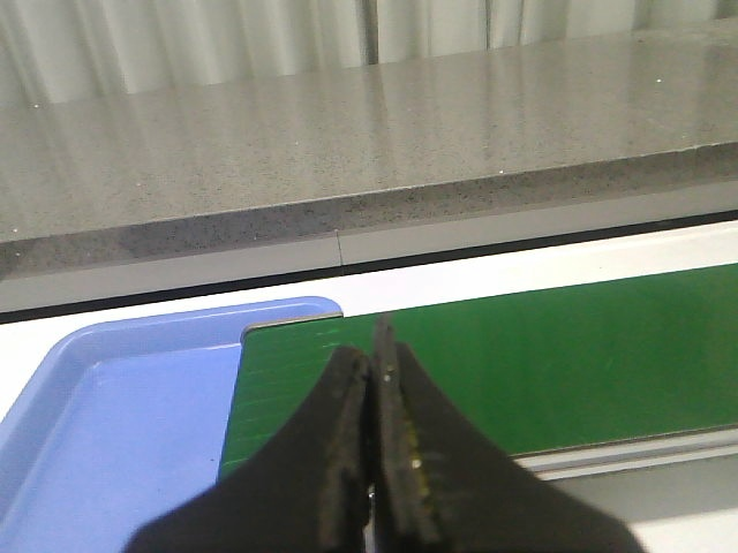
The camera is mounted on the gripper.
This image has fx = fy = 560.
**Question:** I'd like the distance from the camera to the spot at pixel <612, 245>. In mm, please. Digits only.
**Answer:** 613

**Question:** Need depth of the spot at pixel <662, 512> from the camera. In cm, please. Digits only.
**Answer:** 34.5

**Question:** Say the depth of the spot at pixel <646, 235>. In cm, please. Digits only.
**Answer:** 62.3

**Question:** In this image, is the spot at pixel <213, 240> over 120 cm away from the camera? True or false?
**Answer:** False.

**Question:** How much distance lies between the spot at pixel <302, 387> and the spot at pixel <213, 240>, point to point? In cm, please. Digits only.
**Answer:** 26.2

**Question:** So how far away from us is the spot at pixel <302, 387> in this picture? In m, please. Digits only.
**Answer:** 0.377

